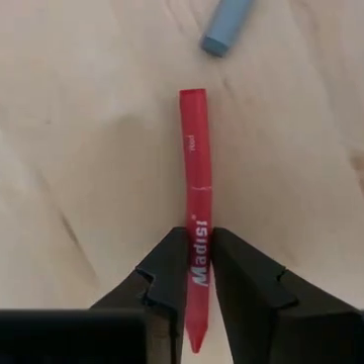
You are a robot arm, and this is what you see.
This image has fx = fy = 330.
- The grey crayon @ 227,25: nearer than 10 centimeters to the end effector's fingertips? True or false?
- True
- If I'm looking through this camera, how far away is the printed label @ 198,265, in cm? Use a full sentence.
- The scene depth at the printed label @ 198,265 is 10 centimeters.
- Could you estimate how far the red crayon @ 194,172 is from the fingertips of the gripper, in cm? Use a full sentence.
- The Euclidean distance from the gripper fingertips to the red crayon @ 194,172 is 3 centimeters.
